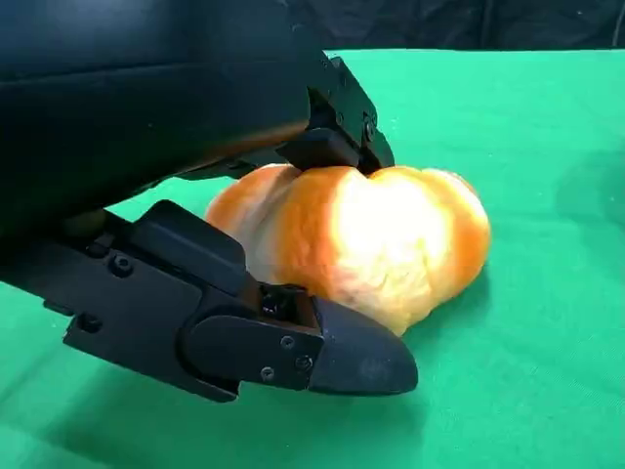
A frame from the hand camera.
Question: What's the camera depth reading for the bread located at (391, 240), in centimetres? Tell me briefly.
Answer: The depth of the bread located at (391, 240) is 10.8 centimeters.

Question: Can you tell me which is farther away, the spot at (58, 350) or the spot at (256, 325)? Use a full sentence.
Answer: Between the spot at (256, 325) and the spot at (58, 350), the one that lies farther from the camera is the spot at (58, 350).

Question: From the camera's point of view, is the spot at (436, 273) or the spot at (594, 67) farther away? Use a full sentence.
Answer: Out of the spot at (594, 67) and the spot at (436, 273), the one further from the camera is the spot at (594, 67).

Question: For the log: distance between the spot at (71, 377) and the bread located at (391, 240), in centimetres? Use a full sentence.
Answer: The segment joining the spot at (71, 377) and the bread located at (391, 240) has a length of 11.4 centimeters.

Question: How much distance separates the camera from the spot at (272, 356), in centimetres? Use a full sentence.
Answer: The image puts the spot at (272, 356) at a depth of 7.9 centimeters.

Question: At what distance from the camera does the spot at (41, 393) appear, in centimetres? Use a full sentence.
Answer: The camera is separated from the spot at (41, 393) by 12.3 centimeters.

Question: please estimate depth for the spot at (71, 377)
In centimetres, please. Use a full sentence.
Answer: The spot at (71, 377) lies at roughly 12.7 centimeters from the camera.

